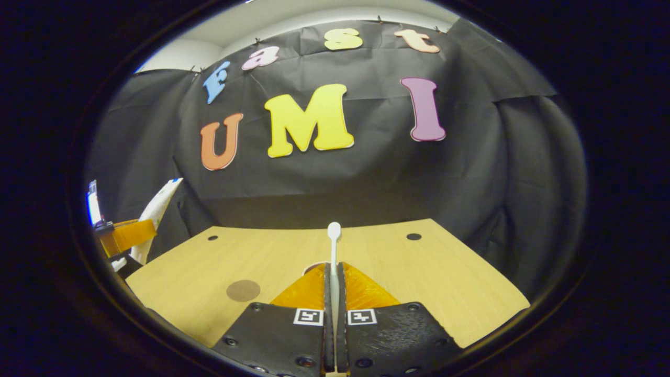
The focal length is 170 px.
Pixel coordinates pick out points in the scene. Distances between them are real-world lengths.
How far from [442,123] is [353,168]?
0.418m

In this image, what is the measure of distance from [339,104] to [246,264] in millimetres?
725

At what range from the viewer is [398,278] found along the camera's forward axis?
0.338 m

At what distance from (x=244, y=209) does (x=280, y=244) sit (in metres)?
0.287

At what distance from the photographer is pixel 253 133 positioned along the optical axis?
0.635 m

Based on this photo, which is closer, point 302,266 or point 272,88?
point 302,266

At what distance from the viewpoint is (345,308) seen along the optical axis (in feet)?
0.248

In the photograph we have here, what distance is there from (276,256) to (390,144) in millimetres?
591

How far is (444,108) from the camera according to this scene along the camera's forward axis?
0.479m

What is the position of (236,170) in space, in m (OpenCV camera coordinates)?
(-0.463, -0.120, 0.665)

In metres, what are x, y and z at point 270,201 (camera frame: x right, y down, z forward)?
(-0.281, 0.041, 0.676)

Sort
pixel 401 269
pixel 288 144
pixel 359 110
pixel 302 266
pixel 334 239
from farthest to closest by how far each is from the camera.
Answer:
pixel 288 144 → pixel 359 110 → pixel 302 266 → pixel 401 269 → pixel 334 239

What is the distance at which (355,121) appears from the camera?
1.876ft

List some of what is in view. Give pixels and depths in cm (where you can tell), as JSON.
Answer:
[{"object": "thin white toothbrush", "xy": [334, 233]}, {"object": "round brown coaster", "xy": [243, 290], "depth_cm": 30.5}, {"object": "tube", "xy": [159, 204]}]

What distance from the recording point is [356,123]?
1.880 ft

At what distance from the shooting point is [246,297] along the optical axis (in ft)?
0.922

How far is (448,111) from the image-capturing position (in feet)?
1.579

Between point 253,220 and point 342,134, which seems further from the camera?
point 253,220
